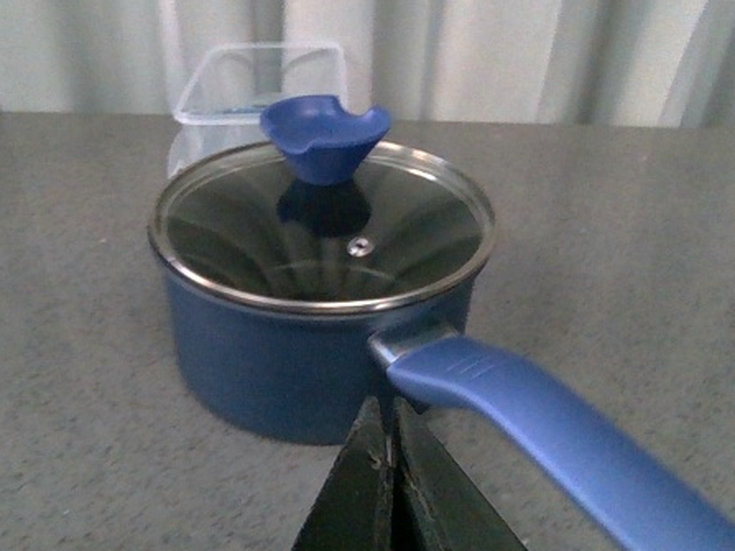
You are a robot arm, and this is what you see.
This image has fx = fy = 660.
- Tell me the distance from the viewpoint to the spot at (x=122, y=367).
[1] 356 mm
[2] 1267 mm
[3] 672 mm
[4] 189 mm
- [1] 356 mm
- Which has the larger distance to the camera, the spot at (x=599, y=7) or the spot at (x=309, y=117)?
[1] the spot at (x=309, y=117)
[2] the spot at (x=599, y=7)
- [2] the spot at (x=599, y=7)
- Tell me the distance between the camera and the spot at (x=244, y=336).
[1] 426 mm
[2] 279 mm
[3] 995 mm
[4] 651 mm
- [2] 279 mm
